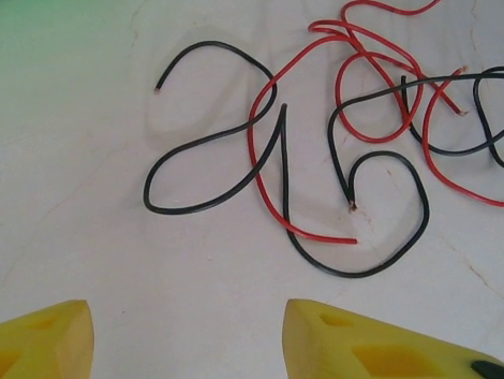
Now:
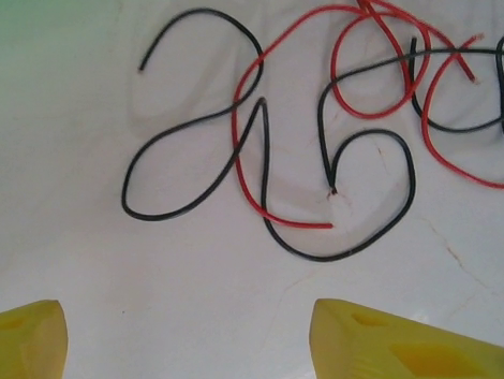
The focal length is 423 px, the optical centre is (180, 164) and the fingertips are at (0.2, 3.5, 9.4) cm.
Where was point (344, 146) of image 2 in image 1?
[357, 166]
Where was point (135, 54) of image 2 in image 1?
[151, 76]
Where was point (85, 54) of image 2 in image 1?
[101, 73]
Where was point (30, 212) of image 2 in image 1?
[37, 218]
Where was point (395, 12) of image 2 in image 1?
[383, 55]
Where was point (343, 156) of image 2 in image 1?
[357, 175]
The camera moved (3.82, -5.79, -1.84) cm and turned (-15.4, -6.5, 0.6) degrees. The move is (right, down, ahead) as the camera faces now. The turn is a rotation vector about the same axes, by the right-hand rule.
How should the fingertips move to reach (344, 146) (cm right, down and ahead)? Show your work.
In image 1: (357, 166)
Lens distortion: small
With the camera's turn undone = (357, 166) rotated by (15.4, 6.5, -0.6) degrees = (424, 44)
Shift in y = 44 - 146 = -102 px
Pixels from centre = 44 - 164 = -120 px
Depth = (focal length · move down - pixels from centre · move ahead) / shift = (423 · (-5.79) - (-120) · (-1.84)) / (-102) = (-2449.17 - 220.8) / (-102) = -2669.97 / (-102) = 26.2 cm
Right of the camera = (x - centre x) · depth / focal length = (344 - 180) · 26.2 / 423 = 10.2 cm
Down from the camera = (y - centre y) · depth / focal length = (146 - 164) · 26.2 / 423 = -1.1 cm
From the fingertips = (right, down, depth) - fingertips = (10.2, -1.1, 26.2) - (0.2, 3.5, 9.4) = (10.0, -4.6, 16.8) cm
Would the fingertips close on that exact spot? no
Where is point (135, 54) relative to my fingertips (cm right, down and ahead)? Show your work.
In image 1: (151, 76)
Lens distortion: small
With the camera's turn undone = (151, 76) rotated by (15.4, 6.5, -0.6) degrees = (197, -53)
Shift in y = -53 - 54 = -107 px
Pixels from centre = -53 - 164 = -217 px
Depth = (focal length · move down - pixels from centre · move ahead) / shift = (423 · (-5.79) - (-217) · (-1.84)) / (-107) = (-2449.17 - 399.28) / (-107) = -2848.45 / (-107) = 26.6 cm
Right of the camera = (x - centre x) · depth / focal length = (135 - 180) · 26.6 / 423 = -2.8 cm
Down from the camera = (y - centre y) · depth / focal length = (54 - 164) · 26.6 / 423 = -6.9 cm
From the fingertips = (right, down, depth) - fingertips = (-2.8, -6.9, 26.6) - (0.2, 3.5, 9.4) = (-3.0, -10.4, 17.2) cm
Would the fingertips close on that exact spot? no
